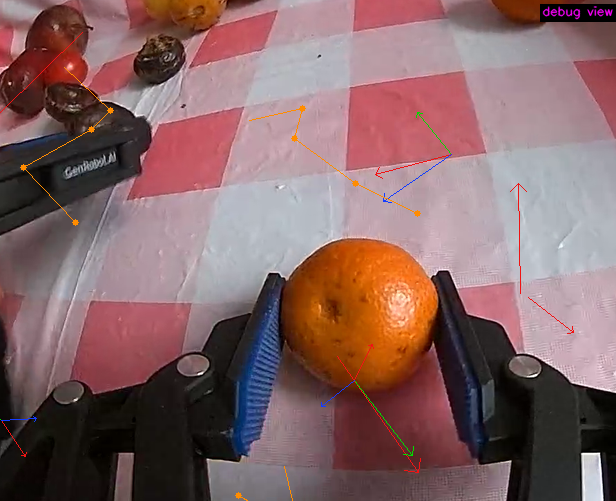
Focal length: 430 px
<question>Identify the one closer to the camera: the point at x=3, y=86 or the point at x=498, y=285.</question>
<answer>the point at x=498, y=285</answer>
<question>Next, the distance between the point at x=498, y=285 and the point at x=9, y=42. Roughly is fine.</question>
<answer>approximately 533 millimetres</answer>
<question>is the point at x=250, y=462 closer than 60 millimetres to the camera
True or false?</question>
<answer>false</answer>
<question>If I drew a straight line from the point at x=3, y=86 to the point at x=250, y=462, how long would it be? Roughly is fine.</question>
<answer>approximately 363 millimetres</answer>
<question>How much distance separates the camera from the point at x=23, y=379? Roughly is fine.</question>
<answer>approximately 164 millimetres</answer>
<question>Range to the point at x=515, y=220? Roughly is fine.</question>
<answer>approximately 134 millimetres</answer>
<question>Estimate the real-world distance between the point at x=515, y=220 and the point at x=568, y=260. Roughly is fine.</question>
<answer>approximately 24 millimetres</answer>
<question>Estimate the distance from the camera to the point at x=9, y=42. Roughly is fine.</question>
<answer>approximately 362 millimetres</answer>
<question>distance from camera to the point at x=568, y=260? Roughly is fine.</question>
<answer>approximately 120 millimetres</answer>
